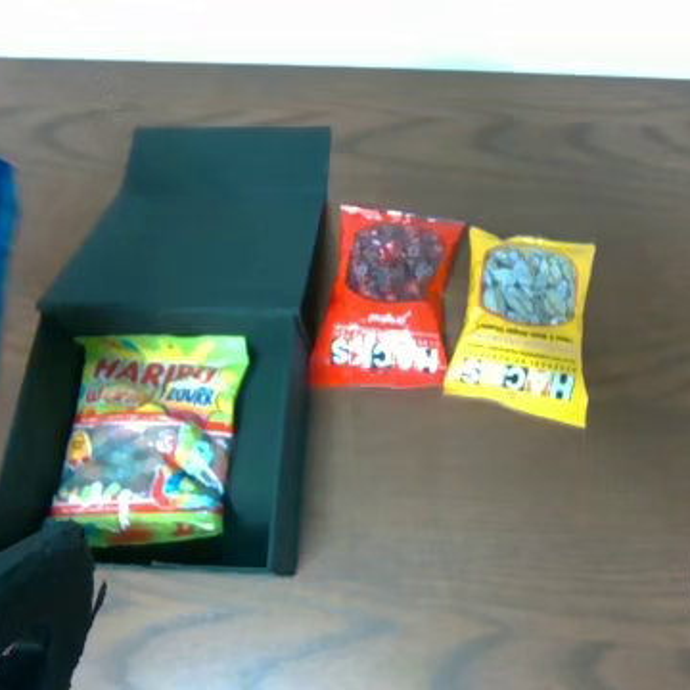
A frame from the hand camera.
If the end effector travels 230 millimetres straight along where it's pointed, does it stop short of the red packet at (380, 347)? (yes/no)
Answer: yes
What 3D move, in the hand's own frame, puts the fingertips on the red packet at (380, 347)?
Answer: left 7 millimetres, down 144 millimetres, forward 388 millimetres
